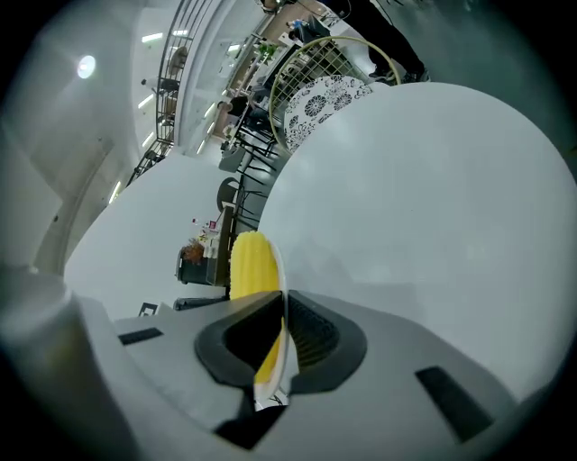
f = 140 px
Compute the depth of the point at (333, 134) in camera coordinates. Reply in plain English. The point at (333, 134) lies at roughly 0.21 m from the camera.
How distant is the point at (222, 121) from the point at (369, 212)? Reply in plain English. The distance separating the point at (369, 212) and the point at (222, 121) is roughly 5.32 m.
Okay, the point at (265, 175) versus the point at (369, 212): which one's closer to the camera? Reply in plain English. Weighing the point at (265, 175) against the point at (369, 212) for camera distance, the nearer is the point at (369, 212).
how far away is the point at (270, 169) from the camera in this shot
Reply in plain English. Measured from the camera, the point at (270, 169) is 2.27 m away.
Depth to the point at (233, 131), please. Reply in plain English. Judging by eye, the point at (233, 131) is 2.00 m from the camera.
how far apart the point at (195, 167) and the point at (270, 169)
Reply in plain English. The Euclidean distance from the point at (195, 167) to the point at (270, 169) measures 2.10 m.
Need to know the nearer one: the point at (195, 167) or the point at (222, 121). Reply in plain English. Between the point at (222, 121) and the point at (195, 167), the nearer to the camera turns out to be the point at (195, 167).
